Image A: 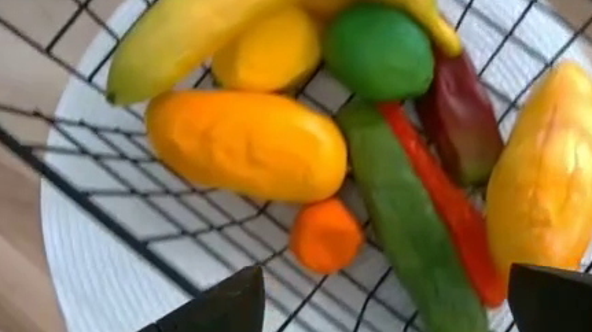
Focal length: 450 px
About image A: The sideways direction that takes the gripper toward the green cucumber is right.
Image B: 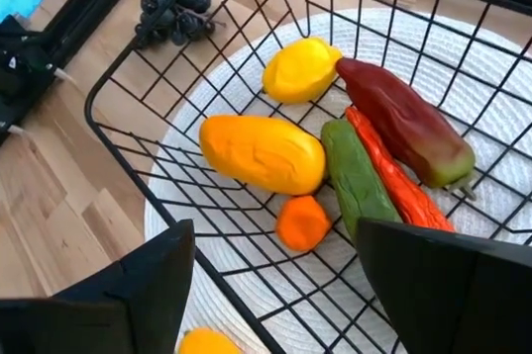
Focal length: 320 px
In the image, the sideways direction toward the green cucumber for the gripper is right.
